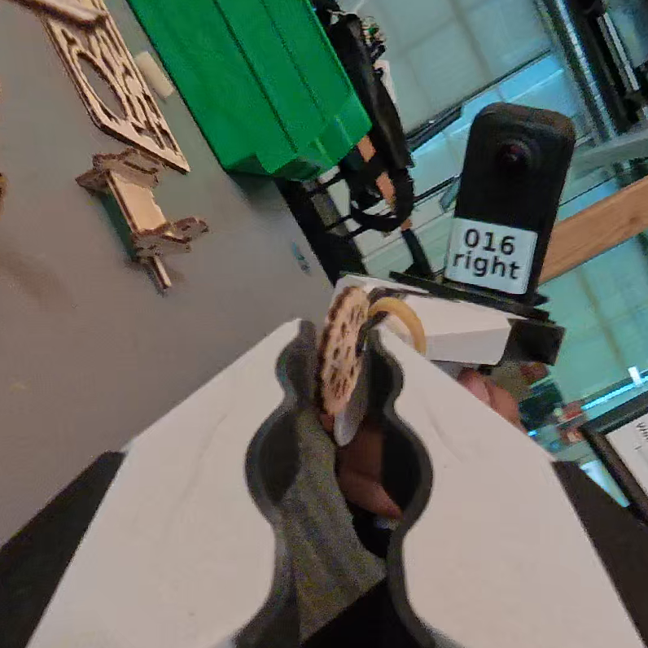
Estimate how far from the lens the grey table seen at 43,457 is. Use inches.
6.2in
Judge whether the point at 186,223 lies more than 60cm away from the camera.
No
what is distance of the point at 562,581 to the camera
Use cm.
7.2cm
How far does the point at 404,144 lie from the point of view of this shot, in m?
1.750m
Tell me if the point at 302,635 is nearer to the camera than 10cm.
No
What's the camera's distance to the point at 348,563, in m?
0.356m
